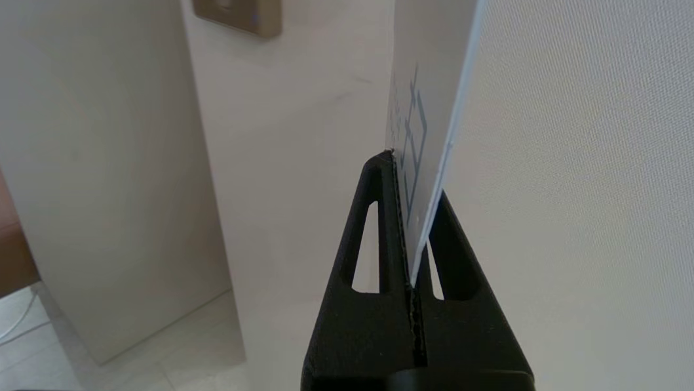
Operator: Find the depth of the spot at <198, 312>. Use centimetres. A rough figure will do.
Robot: roughly 111 centimetres
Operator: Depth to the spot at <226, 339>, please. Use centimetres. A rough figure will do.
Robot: roughly 105 centimetres
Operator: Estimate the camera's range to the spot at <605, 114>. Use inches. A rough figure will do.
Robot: roughly 8 inches
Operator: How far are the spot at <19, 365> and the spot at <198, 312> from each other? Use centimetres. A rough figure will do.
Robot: roughly 39 centimetres
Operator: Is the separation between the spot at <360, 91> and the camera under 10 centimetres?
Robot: no
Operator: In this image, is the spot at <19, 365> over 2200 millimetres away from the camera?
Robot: no
